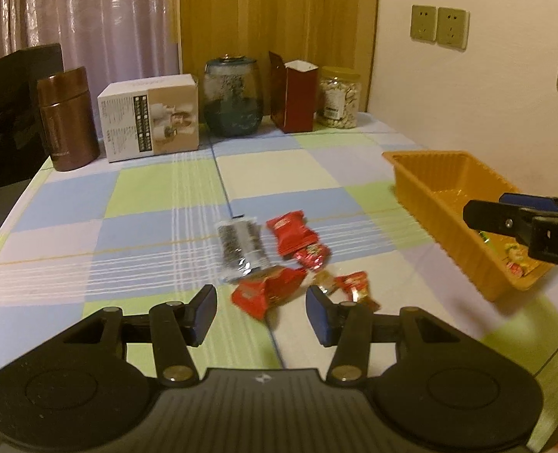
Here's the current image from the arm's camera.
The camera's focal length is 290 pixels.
Give me the range from the camera to the spot at pixel (x=224, y=131). In meters, please.

0.56 meters

how far away is the checked tablecloth near (x=135, y=223) from the camera in this shot
In meters, please.

0.34 meters

Depth reading at the spot at pixel (x=386, y=79)? In meters, please.

0.66 meters

Looking at this photo, what's the depth of the spot at pixel (x=284, y=293)? In meters, please.

0.26 meters

For this image, determine the depth of the spot at pixel (x=240, y=314). In meters, please.

0.25 meters

Say which is more distant from the camera: the spot at pixel (x=123, y=144) or the spot at pixel (x=170, y=282).

the spot at pixel (x=123, y=144)

Report the depth value at the spot at pixel (x=425, y=26). In meters, please.

0.47 meters

